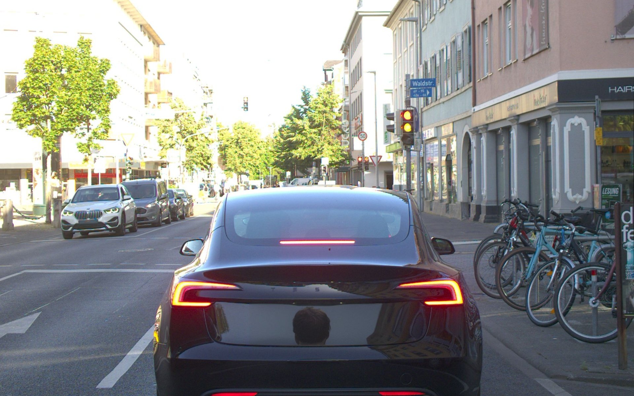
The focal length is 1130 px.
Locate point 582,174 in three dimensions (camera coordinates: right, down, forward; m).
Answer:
(6.42, -0.48, 27.09)

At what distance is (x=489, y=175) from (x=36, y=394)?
32.0m

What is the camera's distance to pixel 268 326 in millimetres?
5643

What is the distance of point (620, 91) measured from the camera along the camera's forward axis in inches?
1052

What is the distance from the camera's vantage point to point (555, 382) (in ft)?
28.0

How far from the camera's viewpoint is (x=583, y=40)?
1068 inches

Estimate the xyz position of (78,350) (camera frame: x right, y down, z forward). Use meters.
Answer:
(-2.11, 1.39, 10.09)

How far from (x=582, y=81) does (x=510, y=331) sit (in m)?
17.1

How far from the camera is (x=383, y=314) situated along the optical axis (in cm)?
568

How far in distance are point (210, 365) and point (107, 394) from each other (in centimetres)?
246

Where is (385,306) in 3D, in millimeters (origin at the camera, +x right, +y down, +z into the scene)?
(349, 553, 5614)

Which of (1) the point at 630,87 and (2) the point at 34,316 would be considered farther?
(1) the point at 630,87

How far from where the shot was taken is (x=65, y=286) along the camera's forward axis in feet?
54.0

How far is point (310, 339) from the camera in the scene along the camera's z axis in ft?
18.7

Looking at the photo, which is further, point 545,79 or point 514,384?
point 545,79

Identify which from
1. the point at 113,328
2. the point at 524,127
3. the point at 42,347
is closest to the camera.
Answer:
the point at 42,347

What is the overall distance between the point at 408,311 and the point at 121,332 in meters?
6.14

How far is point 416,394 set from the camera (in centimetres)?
573

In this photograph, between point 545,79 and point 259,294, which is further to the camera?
point 545,79

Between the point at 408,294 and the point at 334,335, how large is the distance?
0.42 m

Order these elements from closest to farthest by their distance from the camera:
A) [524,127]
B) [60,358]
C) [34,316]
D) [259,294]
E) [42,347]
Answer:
[259,294] → [60,358] → [42,347] → [34,316] → [524,127]

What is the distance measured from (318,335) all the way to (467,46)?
125 feet

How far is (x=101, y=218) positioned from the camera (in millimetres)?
32987
